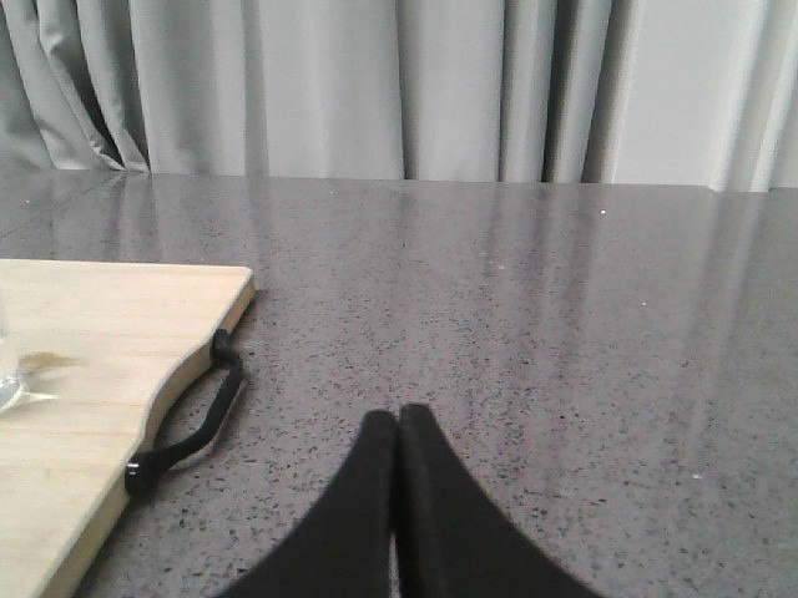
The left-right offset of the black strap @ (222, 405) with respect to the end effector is 7.7 cm left.
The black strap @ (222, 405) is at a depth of 26.5 cm.
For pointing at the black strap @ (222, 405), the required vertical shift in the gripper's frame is down.
